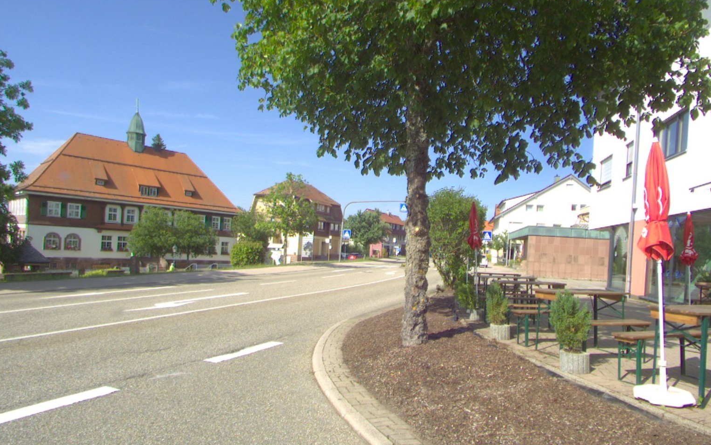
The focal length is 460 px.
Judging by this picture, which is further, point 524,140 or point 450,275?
point 450,275

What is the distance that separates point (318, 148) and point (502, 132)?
3.24m

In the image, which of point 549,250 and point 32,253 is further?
point 32,253

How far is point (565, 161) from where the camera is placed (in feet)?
27.0

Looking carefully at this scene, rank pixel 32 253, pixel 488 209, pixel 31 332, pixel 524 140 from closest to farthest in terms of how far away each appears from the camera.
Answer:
pixel 524 140
pixel 31 332
pixel 488 209
pixel 32 253

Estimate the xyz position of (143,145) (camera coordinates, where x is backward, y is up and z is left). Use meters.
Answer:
(-66.80, 10.74, 30.95)

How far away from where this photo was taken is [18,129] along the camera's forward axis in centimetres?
1759

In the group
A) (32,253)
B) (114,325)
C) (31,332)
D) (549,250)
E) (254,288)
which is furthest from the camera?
(32,253)

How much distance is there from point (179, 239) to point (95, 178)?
15194 mm

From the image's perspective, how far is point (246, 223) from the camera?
6464 centimetres

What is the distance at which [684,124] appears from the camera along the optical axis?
44.5 feet

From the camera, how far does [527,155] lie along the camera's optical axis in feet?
22.6

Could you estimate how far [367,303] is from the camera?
13363 millimetres

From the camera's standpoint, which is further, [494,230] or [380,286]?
[494,230]

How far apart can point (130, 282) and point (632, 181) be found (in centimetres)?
1884

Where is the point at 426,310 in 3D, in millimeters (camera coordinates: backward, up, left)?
(-6397, -1192, -996)

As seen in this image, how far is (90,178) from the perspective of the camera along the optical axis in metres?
57.8

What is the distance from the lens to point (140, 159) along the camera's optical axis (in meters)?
65.2

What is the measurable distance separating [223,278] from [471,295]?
14579 mm

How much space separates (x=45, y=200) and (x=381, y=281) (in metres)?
48.3

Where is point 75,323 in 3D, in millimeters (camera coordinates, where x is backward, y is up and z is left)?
(-8575, -1861, 5359)

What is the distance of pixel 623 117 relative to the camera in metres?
6.33

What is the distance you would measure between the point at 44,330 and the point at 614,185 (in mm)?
19497
